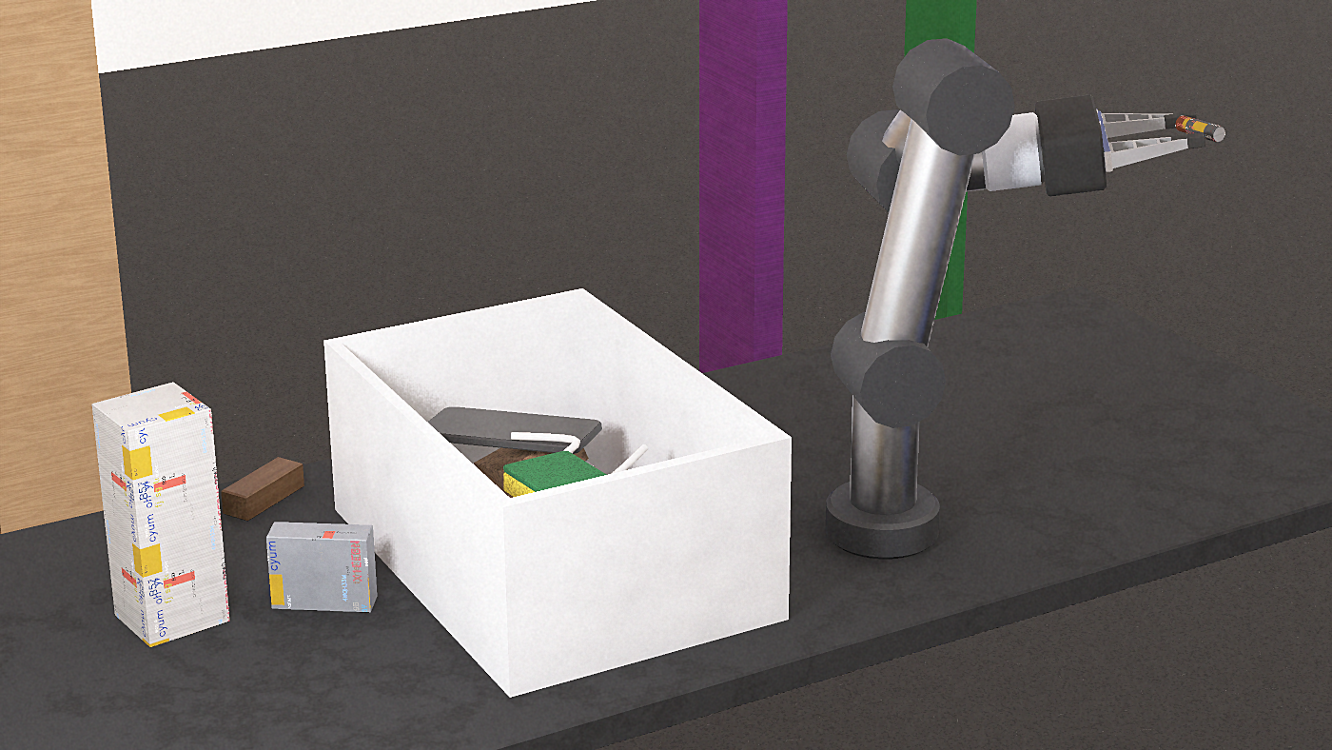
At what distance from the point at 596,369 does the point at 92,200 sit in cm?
119.3

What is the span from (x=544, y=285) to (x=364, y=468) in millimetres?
3021

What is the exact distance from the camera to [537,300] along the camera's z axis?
7.407 feet

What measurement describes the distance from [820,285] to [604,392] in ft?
9.561

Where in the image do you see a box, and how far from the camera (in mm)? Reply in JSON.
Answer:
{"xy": [322, 566], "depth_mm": 2046}

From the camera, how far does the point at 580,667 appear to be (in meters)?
1.957

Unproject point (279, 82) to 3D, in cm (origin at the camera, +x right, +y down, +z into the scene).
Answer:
(-104.4, -79.0, 652.8)

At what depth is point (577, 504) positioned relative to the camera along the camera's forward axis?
1899mm

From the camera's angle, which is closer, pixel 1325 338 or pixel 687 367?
pixel 687 367

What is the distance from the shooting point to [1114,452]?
2.343m

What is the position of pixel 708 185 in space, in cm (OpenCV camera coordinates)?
(6.2, -28.0, 356.4)

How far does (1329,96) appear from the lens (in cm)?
635.8

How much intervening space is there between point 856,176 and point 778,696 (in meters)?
1.592

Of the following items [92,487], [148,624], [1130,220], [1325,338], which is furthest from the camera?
[1130,220]

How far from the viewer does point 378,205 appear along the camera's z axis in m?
5.619

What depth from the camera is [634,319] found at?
16.307ft

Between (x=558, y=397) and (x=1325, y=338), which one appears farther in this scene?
(x=1325, y=338)

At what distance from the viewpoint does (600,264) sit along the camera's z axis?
5261 mm
